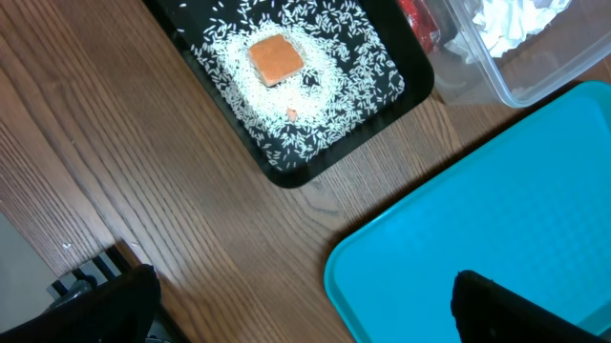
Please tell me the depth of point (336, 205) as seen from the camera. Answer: 33.3 centimetres.
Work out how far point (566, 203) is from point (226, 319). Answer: 42.8 centimetres.
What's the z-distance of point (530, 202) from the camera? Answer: 37.3 centimetres.
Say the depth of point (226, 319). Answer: 32.5 centimetres.
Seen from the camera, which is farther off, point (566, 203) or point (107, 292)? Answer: Point (566, 203).
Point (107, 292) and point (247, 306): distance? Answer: 28.0 centimetres.
